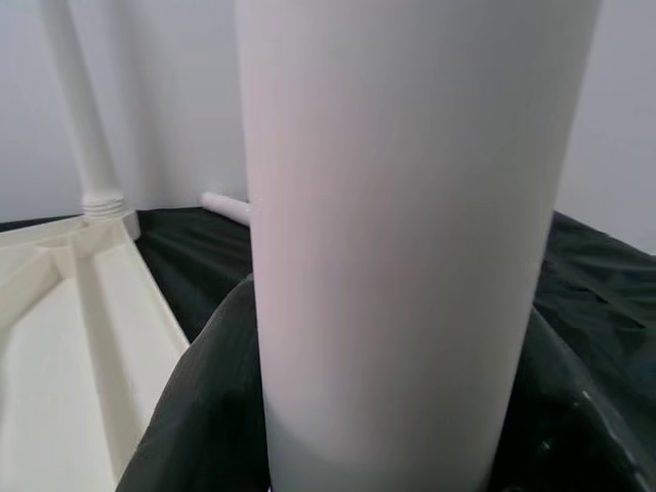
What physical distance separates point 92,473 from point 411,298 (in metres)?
0.188

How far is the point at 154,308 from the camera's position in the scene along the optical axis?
0.965 feet

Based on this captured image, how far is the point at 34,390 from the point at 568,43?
0.294 metres

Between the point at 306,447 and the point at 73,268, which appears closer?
the point at 306,447

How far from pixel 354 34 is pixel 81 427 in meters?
0.230

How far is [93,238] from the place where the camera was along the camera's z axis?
1.473ft

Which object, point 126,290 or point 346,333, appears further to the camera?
point 126,290

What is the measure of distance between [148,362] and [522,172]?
241mm

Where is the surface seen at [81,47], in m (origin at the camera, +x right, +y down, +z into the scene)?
(-0.266, -0.210, 0.444)

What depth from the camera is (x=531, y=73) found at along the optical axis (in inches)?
1.82

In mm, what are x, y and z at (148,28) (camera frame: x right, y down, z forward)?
(-214, -254, 488)

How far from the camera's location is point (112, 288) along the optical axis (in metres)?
0.333

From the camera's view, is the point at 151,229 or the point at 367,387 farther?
the point at 151,229

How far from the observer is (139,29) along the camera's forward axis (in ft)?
1.592

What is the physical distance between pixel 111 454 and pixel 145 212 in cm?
43.3

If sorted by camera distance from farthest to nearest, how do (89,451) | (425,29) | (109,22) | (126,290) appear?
(109,22)
(126,290)
(89,451)
(425,29)

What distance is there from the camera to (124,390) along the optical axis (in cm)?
21.9

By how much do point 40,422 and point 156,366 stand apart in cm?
5.9

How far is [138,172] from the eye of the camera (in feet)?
1.766

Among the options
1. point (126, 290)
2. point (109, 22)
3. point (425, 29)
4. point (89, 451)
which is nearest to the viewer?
point (425, 29)

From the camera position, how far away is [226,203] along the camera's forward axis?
1.628ft

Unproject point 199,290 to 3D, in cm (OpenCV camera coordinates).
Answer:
(-10.3, 3.8, 32.9)

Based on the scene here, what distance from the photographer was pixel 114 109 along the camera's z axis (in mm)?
506
